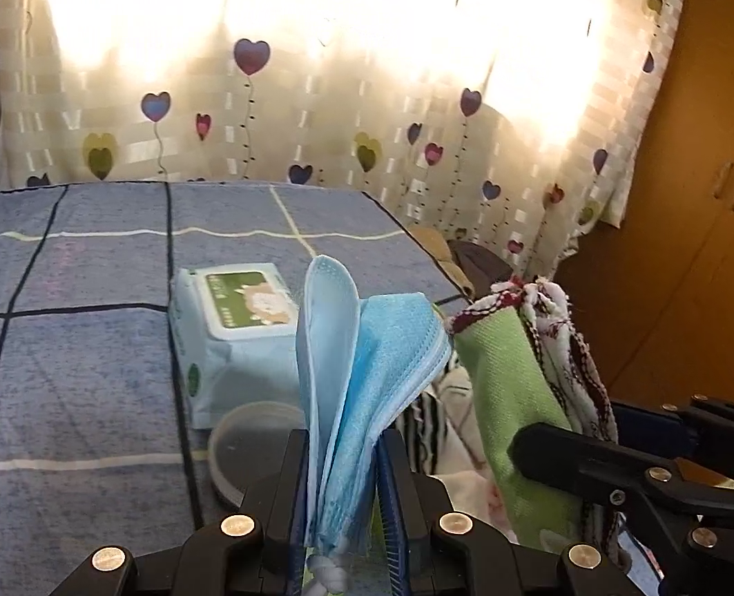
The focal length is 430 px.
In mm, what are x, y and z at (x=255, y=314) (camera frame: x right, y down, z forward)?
(-76, 11, 283)

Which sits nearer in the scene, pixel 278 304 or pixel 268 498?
pixel 268 498

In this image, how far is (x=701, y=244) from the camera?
29.08 inches

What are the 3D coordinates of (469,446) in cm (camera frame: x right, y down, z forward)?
(7.6, 10.7, 29.1)

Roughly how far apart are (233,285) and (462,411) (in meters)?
0.20

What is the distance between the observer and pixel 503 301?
0.415 ft

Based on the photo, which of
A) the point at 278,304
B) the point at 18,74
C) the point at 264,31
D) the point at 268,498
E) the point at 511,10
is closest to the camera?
the point at 268,498

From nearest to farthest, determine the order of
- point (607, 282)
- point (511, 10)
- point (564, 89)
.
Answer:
point (511, 10) → point (564, 89) → point (607, 282)

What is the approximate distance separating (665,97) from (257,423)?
112.6 centimetres

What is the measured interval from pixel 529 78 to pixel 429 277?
60.9 centimetres

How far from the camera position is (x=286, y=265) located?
475 millimetres

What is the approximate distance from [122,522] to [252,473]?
9.7 cm

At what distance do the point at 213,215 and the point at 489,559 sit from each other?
0.54 metres

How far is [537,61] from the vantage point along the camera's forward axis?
780 millimetres

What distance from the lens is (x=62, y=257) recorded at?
0.38m

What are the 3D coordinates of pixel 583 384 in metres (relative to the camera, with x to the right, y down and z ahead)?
(0.068, 0.025, 0.118)

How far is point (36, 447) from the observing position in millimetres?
209

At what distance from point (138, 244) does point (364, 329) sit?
41.0 cm

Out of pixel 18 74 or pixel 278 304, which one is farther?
pixel 18 74

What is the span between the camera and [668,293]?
0.82 meters

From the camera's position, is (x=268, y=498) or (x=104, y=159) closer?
(x=268, y=498)

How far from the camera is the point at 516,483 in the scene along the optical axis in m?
0.12

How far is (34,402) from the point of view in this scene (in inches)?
9.28
